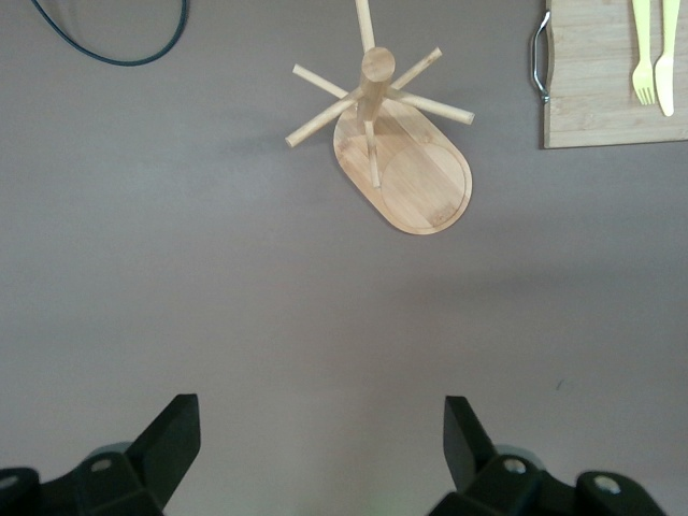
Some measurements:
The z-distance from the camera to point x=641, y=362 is 64 cm.
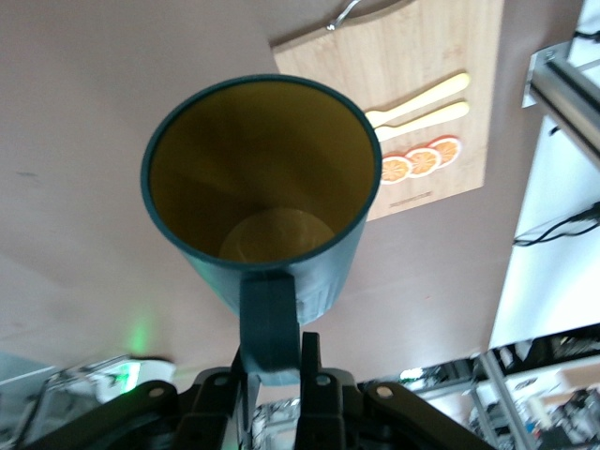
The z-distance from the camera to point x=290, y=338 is 11 cm.
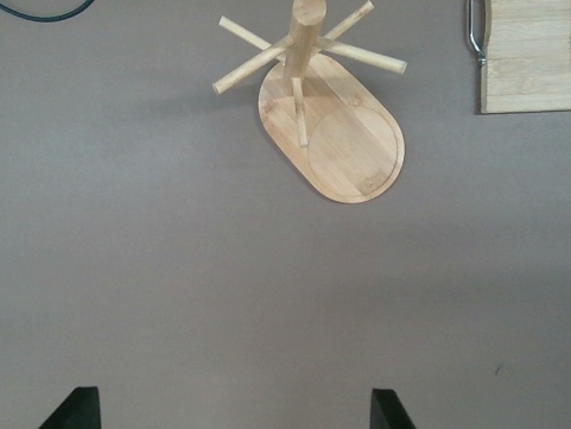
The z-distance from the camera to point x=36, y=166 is 62 cm.
